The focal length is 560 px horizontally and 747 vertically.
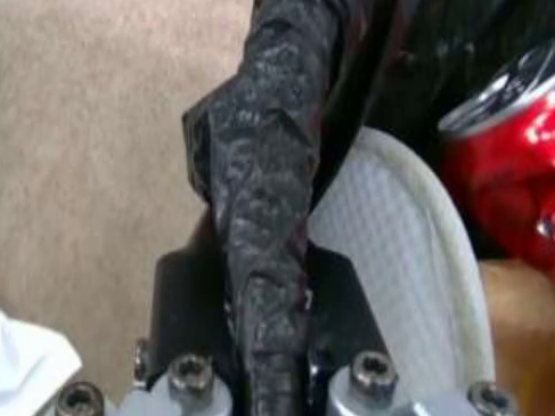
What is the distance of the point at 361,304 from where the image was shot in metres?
0.12

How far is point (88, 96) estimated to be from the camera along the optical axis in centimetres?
67.4

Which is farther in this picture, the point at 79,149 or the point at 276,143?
the point at 79,149

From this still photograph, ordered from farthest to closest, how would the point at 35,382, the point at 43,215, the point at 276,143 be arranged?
1. the point at 43,215
2. the point at 35,382
3. the point at 276,143

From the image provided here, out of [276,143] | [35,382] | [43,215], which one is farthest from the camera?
[43,215]

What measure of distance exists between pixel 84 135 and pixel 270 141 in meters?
0.57

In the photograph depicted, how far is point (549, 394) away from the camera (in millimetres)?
168

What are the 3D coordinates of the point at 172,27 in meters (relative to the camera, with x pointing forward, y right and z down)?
(0.783, -0.150, -0.192)

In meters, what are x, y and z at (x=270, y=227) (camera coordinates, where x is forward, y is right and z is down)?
(0.110, -0.002, 0.003)

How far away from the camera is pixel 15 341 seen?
478 millimetres

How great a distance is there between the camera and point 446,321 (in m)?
0.14

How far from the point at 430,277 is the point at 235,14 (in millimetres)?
731

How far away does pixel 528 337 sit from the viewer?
16.3 cm

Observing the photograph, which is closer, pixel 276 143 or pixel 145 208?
pixel 276 143

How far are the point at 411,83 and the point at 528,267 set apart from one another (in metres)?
0.05

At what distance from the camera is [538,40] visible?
0.562 ft

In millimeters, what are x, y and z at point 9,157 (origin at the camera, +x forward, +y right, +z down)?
(596, -304, -44)

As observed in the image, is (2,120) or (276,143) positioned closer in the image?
(276,143)

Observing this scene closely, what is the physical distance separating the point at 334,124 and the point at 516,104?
0.05 m

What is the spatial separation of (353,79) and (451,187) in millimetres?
47

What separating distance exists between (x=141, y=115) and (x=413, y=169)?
57.5 centimetres

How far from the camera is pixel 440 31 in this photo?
6.37 inches

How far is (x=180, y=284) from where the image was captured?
115mm
